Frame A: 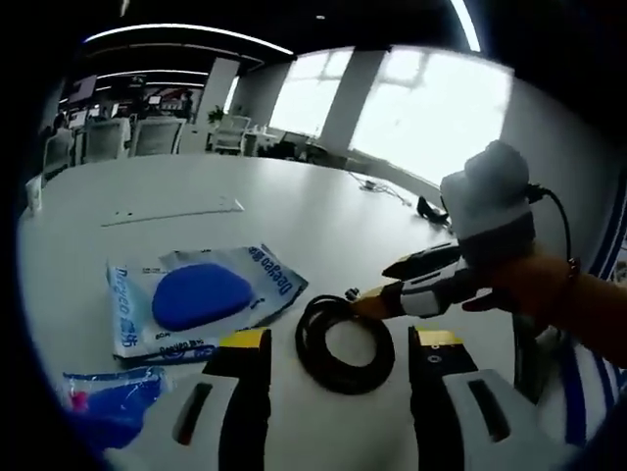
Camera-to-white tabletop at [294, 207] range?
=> The depth is 47.8 centimeters.
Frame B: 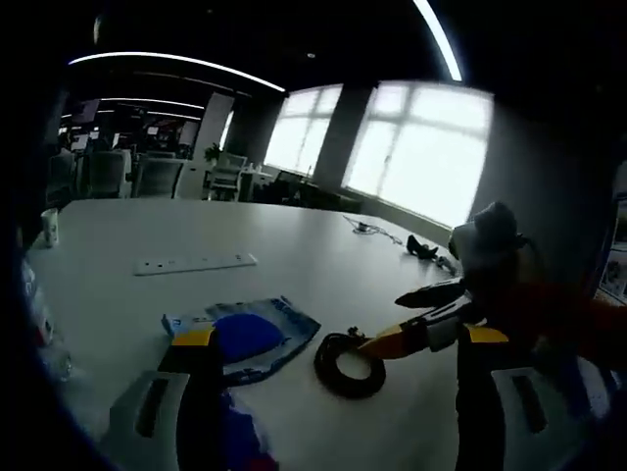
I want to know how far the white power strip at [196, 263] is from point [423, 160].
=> Just about 242.5 centimeters.
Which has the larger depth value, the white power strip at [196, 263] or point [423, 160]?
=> Point [423, 160] is deeper.
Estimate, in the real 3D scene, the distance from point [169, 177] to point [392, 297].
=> ~166.1 centimeters
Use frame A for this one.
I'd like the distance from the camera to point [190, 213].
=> Its depth is about 30.5 centimeters.
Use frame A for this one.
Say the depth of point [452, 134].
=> Point [452, 134] sits about 174.1 centimeters away.
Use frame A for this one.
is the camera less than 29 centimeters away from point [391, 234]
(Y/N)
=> N
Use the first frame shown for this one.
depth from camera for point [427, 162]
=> It's 199.3 centimeters away.
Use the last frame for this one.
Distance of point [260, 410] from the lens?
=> I'd say 16.0 centimeters.
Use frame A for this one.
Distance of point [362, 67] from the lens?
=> Around 221.6 centimeters.
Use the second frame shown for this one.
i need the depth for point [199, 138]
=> It's 405.6 centimeters away.
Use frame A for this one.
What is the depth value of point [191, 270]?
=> 18.8 centimeters from the camera.
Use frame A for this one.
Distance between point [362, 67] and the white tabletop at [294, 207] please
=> Around 306.4 centimeters.
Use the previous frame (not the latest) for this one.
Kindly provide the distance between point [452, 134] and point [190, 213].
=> They're about 235.6 centimeters apart.
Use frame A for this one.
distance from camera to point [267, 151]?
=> Approximately 235.1 centimeters.
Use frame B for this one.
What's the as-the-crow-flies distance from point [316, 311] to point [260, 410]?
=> The distance is about 22.6 centimeters.
